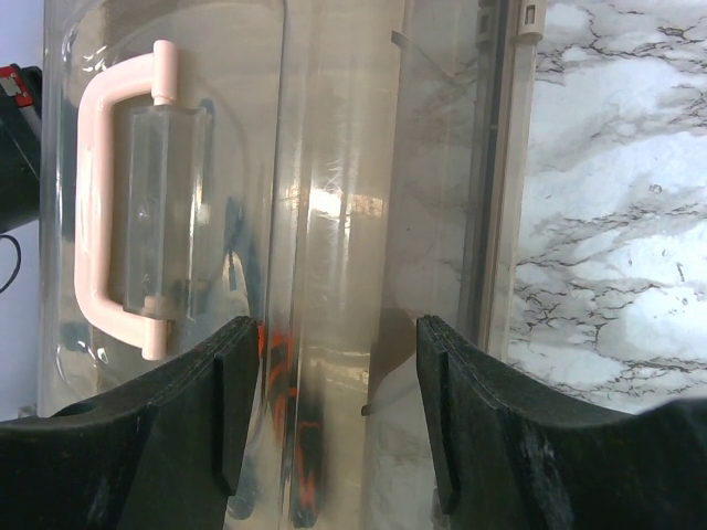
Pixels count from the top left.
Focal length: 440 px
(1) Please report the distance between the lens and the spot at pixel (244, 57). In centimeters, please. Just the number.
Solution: 15.6
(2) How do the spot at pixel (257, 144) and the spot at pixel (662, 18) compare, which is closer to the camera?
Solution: spot at pixel (257, 144)
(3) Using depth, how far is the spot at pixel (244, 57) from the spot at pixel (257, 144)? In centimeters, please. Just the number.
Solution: 3.2
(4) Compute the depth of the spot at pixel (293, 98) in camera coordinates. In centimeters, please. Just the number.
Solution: 14.5
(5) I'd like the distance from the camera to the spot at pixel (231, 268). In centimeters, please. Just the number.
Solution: 16.2
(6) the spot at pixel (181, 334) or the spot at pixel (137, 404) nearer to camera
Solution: spot at pixel (137, 404)
